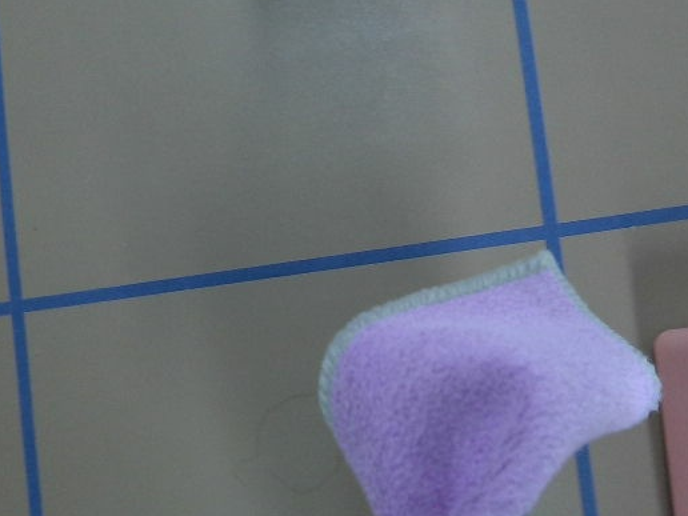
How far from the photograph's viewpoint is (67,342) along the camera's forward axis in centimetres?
46.8

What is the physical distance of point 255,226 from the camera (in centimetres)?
46.1

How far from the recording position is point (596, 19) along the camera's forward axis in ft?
1.467

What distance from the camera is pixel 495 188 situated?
44.7 cm

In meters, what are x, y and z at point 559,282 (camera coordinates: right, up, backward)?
(0.083, -0.009, -0.235)

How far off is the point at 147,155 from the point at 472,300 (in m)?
0.328

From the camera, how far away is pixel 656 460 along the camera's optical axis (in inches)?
16.79

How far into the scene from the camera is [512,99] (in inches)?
17.69

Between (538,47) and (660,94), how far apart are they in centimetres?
9.3

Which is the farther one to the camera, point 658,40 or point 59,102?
point 59,102

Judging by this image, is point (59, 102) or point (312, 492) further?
point (59, 102)

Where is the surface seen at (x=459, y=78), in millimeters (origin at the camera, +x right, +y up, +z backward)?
(85, 132, -454)

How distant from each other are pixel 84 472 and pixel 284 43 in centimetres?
35.5

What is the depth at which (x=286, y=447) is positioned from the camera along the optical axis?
1.475 feet

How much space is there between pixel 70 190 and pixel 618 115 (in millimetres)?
410

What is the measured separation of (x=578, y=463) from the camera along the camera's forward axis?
0.431 meters

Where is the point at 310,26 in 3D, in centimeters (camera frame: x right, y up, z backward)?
(-2.5, 17.4, -46.6)

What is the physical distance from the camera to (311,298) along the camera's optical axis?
454 mm

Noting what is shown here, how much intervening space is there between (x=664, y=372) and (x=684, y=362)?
0.042 meters

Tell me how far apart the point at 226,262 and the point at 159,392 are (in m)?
0.109
